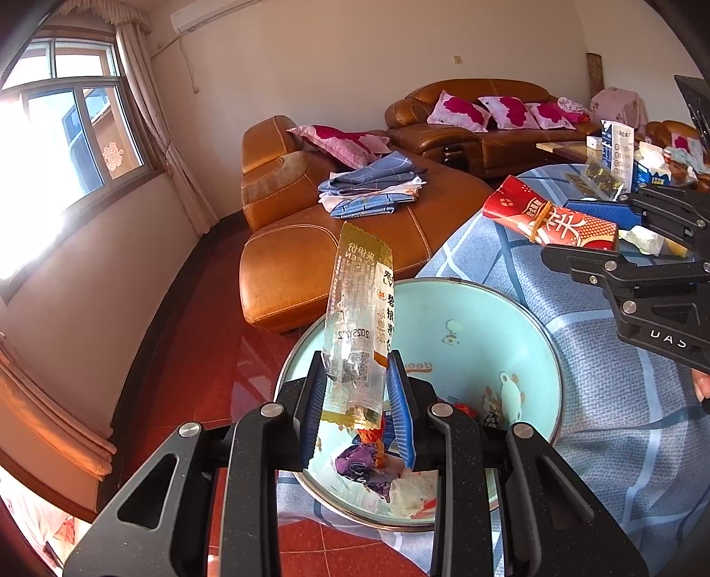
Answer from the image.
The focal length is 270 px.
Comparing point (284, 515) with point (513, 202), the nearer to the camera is point (513, 202).
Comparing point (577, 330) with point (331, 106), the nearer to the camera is point (577, 330).
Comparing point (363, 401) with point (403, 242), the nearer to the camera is point (363, 401).
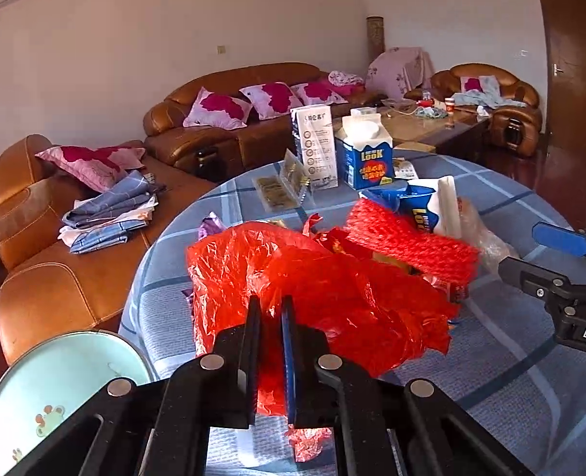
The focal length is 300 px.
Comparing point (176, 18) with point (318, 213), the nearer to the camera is point (318, 213).
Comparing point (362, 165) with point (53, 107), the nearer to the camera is point (362, 165).
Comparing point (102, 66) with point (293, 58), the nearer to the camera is point (102, 66).
